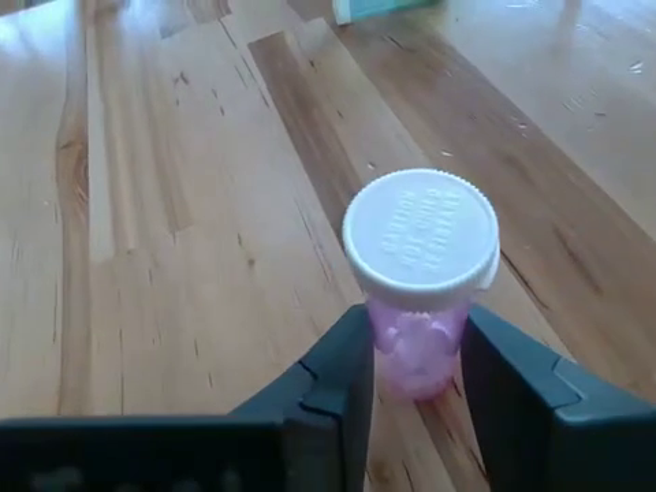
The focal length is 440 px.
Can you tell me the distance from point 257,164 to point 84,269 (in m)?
0.074

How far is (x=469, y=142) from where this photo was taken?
0.532ft

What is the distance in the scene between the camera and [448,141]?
0.542ft

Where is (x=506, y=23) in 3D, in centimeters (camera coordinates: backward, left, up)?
(-20.0, -8.4, 10.5)

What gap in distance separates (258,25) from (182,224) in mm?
140

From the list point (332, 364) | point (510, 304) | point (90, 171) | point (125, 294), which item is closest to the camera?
point (332, 364)

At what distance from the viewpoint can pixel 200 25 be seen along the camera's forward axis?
26.6 centimetres

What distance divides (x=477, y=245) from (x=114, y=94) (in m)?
0.231

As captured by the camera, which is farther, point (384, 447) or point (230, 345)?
point (230, 345)

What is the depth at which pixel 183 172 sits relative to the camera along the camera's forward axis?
0.191 m

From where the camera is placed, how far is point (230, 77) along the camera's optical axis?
0.741 feet

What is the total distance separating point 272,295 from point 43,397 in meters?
0.076

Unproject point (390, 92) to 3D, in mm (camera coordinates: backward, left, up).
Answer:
(-190, -27, 67)

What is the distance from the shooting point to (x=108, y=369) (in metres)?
0.144

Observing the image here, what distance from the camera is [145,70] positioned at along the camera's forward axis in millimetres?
248

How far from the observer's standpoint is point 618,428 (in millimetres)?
44

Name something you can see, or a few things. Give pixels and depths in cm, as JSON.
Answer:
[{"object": "pink bottle", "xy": [416, 340], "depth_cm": 9.1}]

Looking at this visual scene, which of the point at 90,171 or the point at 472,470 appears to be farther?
the point at 90,171
